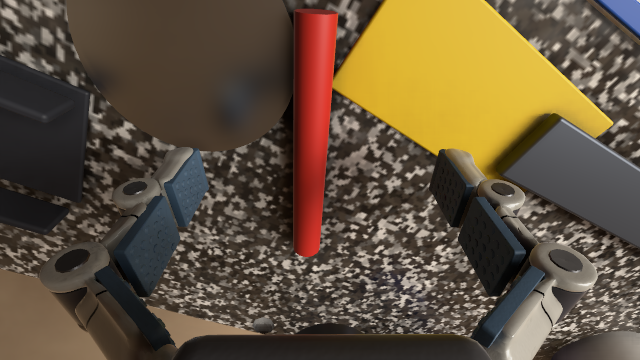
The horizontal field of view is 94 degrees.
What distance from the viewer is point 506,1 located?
0.13m

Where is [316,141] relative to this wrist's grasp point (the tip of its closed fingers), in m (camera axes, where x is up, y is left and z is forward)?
(0.013, 0.002, 0.007)

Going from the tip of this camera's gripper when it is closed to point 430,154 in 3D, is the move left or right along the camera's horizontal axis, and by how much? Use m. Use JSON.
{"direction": "right", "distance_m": 0.064}

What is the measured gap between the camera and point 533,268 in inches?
3.17

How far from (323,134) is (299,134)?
12mm

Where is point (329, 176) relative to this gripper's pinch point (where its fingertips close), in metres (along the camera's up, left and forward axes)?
(-0.004, -0.006, 0.040)

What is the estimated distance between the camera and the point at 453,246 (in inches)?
8.55

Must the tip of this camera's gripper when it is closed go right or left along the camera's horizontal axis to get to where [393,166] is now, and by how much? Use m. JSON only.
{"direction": "right", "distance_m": 0.044}

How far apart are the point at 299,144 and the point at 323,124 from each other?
1.6 cm

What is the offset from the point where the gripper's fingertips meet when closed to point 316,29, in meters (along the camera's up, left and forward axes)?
(0.054, 0.001, -0.022)

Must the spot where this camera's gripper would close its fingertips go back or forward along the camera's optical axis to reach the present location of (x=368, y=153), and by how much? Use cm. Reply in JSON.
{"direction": "forward", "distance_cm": 3.1}

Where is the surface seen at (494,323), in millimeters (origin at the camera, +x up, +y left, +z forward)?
(-33, -40, 68)

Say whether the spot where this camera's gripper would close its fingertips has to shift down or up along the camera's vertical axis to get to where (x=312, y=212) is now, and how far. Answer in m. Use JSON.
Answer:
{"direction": "down", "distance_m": 0.025}

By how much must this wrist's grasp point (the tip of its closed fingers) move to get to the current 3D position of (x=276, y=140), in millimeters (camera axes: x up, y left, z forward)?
(16, 24, 26)

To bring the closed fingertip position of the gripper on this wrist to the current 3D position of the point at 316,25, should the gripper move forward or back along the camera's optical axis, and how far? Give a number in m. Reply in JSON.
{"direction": "back", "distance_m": 0.023}

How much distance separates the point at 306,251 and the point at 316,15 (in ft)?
0.44

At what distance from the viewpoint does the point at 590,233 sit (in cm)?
21.0

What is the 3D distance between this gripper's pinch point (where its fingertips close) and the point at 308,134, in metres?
0.02

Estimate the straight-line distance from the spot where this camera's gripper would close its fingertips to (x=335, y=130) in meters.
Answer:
0.03

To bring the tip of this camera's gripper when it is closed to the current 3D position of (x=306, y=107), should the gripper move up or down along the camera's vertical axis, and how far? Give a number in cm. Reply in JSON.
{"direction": "up", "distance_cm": 2.7}
